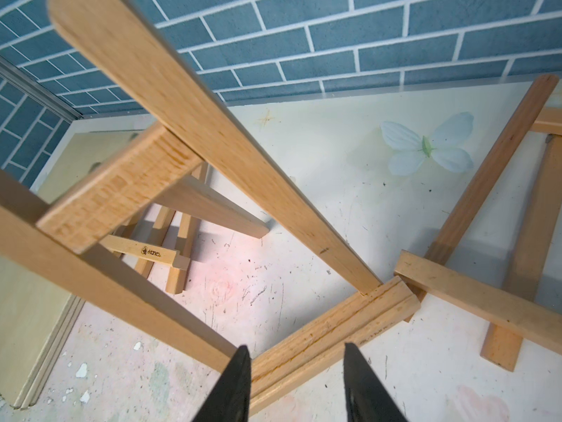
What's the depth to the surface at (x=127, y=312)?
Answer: About 133 millimetres.
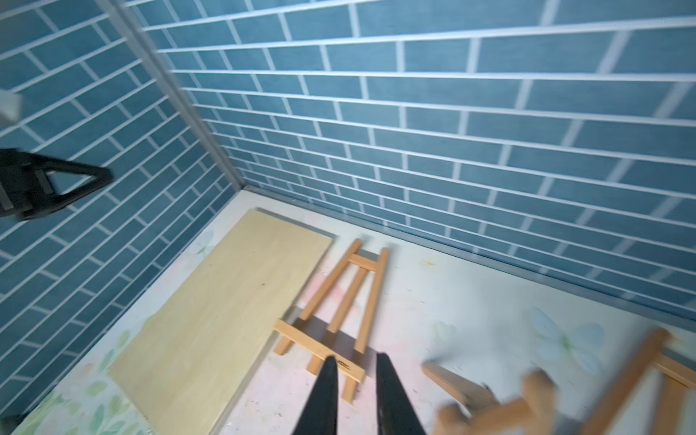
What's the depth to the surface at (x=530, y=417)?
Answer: About 196 millimetres.
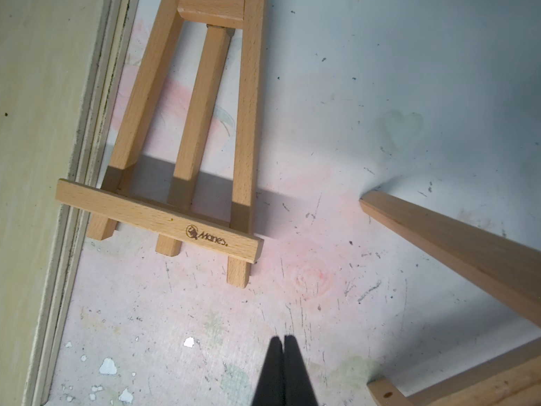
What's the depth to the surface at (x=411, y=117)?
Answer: About 222 millimetres.
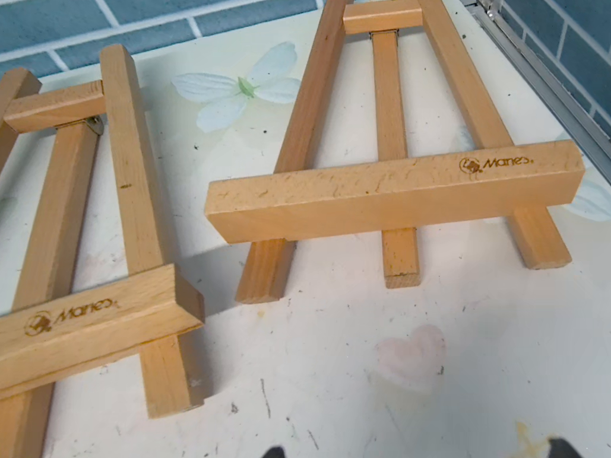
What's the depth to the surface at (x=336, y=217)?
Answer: About 221 millimetres.
